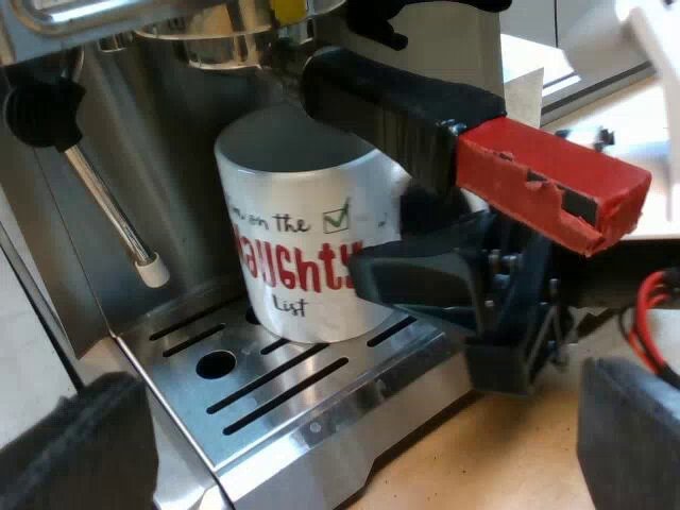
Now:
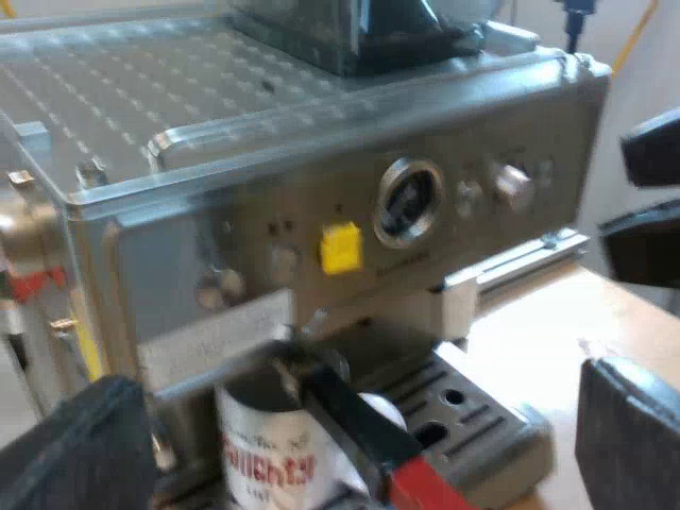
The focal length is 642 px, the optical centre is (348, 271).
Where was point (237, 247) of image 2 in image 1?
out of view
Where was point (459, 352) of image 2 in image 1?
hidden
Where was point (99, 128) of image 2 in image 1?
out of view
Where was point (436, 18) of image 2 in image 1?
out of view
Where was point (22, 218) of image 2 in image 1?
out of view
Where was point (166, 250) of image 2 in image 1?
out of view
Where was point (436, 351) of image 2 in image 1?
hidden
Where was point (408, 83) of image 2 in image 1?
out of view
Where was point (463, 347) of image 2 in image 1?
hidden
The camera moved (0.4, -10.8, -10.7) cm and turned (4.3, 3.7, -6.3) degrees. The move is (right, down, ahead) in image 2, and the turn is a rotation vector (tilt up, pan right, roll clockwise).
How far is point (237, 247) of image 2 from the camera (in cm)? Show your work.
Match in image 1: out of view, so can't triangulate
Depth: about 25.5 cm
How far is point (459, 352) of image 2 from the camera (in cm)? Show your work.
Match in image 1: hidden, so can't triangulate
Depth: about 57.4 cm
